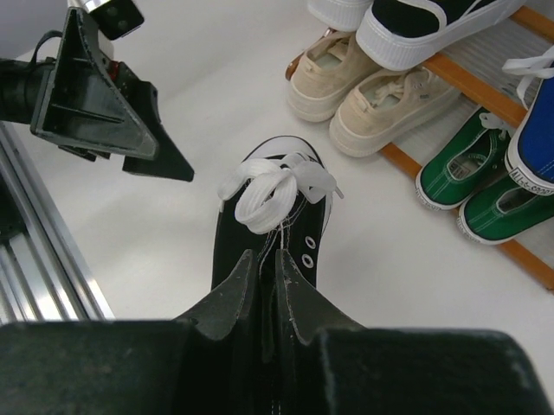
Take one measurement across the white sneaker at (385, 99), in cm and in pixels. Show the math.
Actual size: about 9.4 cm
Edges: (371, 75), (405, 132)
Size in the image = sqrt((405 - 371)^2 + (132 - 75)^2) = 66 px
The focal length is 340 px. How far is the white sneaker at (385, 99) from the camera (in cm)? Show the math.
Depth = focal length * actual size / size in the image = 340 * 9.4 / 66 = 48.4 cm
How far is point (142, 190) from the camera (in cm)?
51.8
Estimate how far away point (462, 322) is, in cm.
42.5
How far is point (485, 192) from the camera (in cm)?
40.4
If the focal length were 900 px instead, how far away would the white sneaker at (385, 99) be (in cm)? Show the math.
Depth = focal length * actual size / size in the image = 900 * 9.4 / 66 = 128.2 cm
